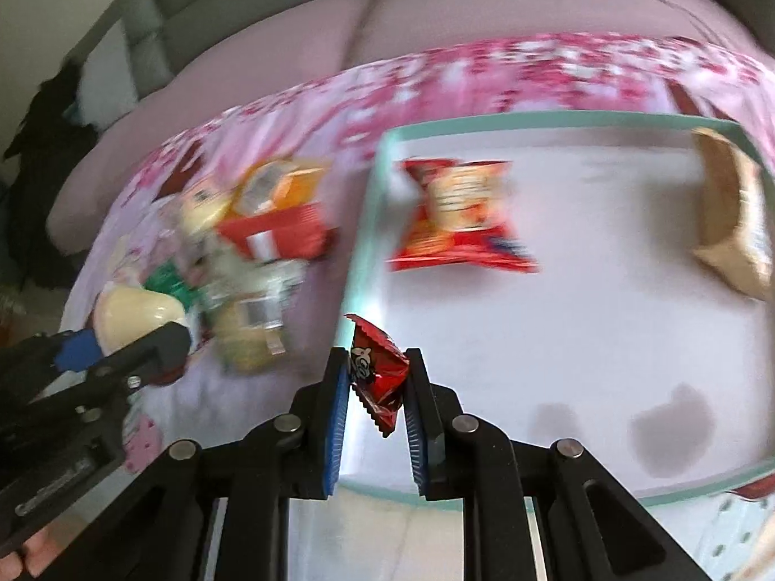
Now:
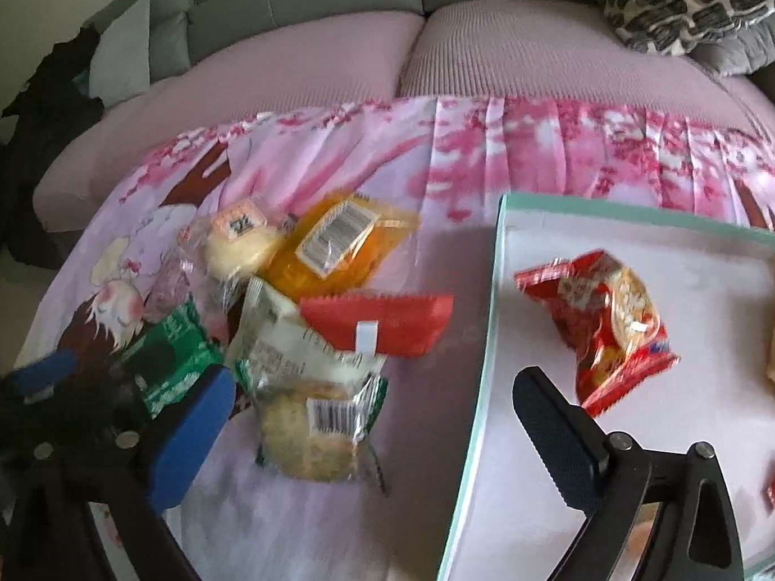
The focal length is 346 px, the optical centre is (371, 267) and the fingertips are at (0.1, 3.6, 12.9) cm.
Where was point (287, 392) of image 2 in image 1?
[228, 302]
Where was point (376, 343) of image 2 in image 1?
[276, 250]
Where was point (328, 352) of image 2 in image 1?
[255, 270]
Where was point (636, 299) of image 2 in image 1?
[475, 190]
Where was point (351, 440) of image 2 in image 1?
[265, 327]
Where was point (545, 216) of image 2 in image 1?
[433, 139]
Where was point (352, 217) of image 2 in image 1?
[275, 172]
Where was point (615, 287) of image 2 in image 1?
[447, 180]
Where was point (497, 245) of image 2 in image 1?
[377, 168]
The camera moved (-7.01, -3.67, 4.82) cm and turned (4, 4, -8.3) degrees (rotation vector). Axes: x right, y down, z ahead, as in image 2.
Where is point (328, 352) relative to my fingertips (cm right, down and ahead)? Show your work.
In image 1: (255, 270)
Lens distortion: small
With the camera's turn undone = (255, 270) rotated by (-4, -4, 8.3) degrees = (226, 275)
Parallax in x = 226 - 328 = -102 px
Pixels from centre = 226 - 371 = -145 px
Depth = (focal length × move right - pixels from centre × move ahead) / parallax = (346 × (-7.01) - (-145) × 4.82) / (-102) = (-2425.46 - (-698.9)) / (-102) = -1726.56 / (-102) = 16.9 cm
Right of the camera = (x - centre x) × depth / focal length = (328 - 371) × 16.9 / 346 = -2.1 cm
Down from the camera = (y - centre y) × depth / focal length = (352 - 267) × 16.9 / 346 = 4.2 cm
Offset = (right, down, depth) - fingertips = (-2.1, 4.2, 16.9) - (0.1, 3.6, 12.9) = (-2.2, 0.6, 4.0) cm
If I closed now, would that point be between the fingertips? no
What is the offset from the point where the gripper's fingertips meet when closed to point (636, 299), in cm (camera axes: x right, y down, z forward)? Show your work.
In image 1: (475, 190)
Lens distortion: too large to triangulate
Estimated depth ≈ 12.2 cm
Right of the camera ≈ 12.0 cm
Down from the camera ≈ 1.5 cm
Offset = (right, down, depth) - fingertips = (12.0, 1.5, 12.2) - (0.1, 3.6, 12.9) = (11.9, -2.1, -0.7) cm
If I closed now, would that point be between the fingertips? no
